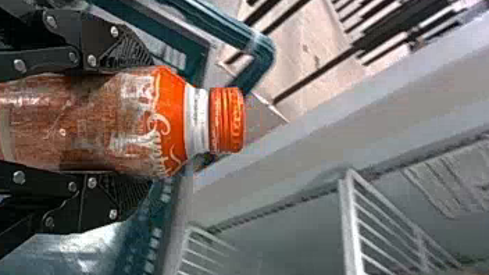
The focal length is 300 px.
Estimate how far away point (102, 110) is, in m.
0.146
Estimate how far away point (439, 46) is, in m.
0.250
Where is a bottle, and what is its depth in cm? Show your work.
Position in the image: (127, 122)
Edge pixels: (119, 74), (119, 171)
Size in pixels = 171 - 74 = 97 px
Physical size ≈ 4.8 cm
Distance from the camera = focal length × physical size / size in pixels = 300 × 4.8 / 97 = 14.8 cm
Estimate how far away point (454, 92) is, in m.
0.254
